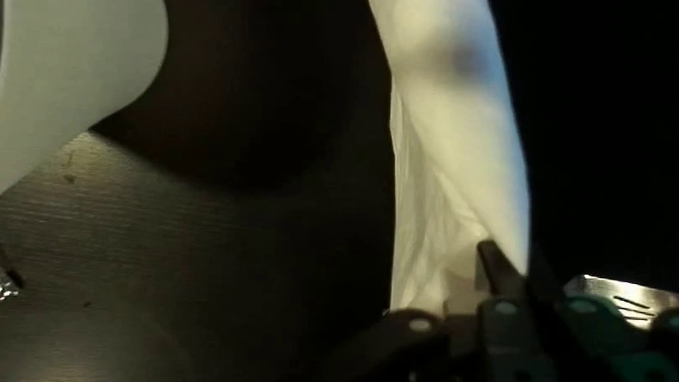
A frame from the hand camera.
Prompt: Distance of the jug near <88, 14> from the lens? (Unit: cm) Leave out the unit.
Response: 30.3

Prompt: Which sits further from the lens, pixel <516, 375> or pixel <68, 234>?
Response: pixel <68, 234>

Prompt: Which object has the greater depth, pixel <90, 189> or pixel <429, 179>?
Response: pixel <90, 189>

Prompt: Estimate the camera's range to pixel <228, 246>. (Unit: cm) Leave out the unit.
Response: 56.8

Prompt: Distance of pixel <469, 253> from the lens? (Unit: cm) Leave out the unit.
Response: 17.0

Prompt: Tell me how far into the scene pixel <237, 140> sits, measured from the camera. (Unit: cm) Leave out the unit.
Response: 55.0

